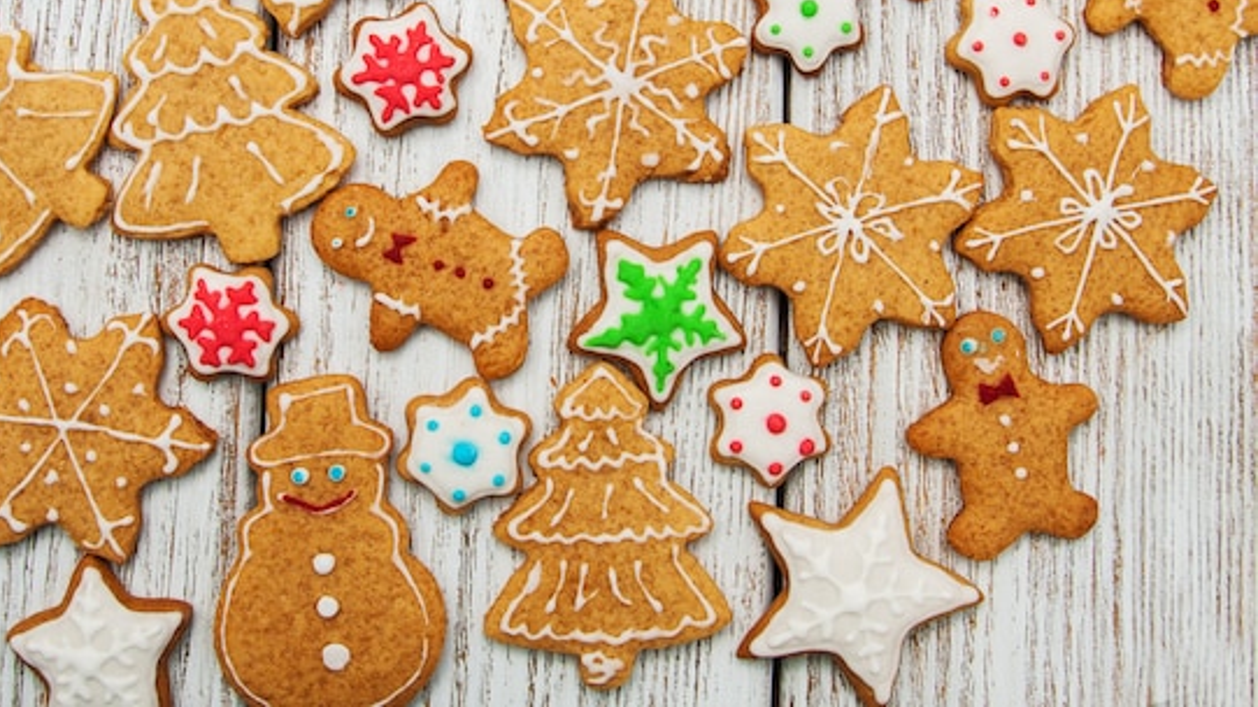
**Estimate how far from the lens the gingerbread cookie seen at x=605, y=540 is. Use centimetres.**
56.7

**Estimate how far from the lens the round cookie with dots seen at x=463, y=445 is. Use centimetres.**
56.8

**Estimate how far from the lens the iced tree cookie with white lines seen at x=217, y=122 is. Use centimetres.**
58.5

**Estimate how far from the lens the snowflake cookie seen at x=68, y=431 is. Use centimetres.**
57.6

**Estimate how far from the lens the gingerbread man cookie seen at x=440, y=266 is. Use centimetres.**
57.8

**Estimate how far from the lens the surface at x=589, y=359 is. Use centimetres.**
58.2

